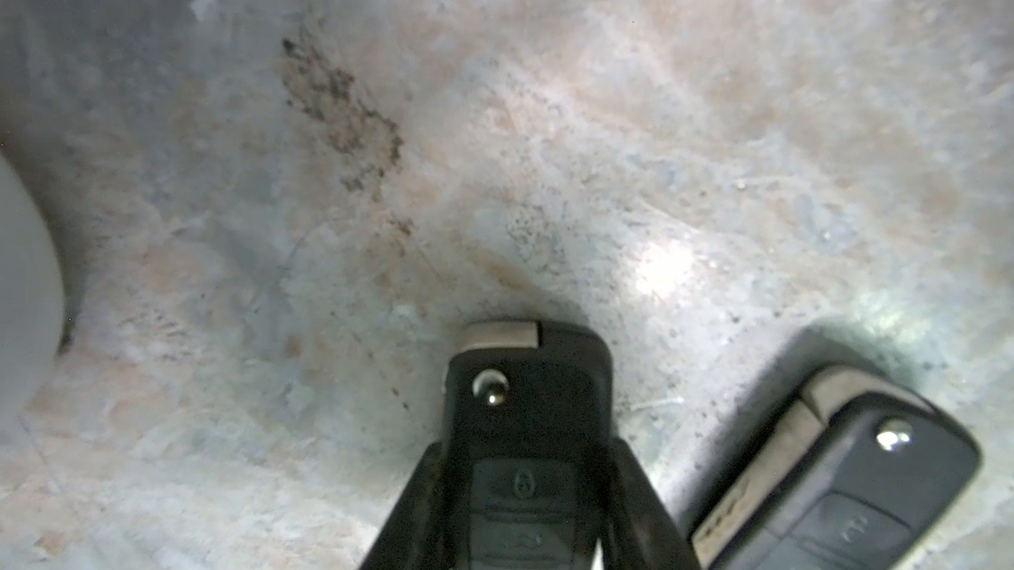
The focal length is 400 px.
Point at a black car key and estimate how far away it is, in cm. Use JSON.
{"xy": [866, 461], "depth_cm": 8.0}
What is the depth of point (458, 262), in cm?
8.4
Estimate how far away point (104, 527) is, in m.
0.106
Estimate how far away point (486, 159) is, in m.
0.079
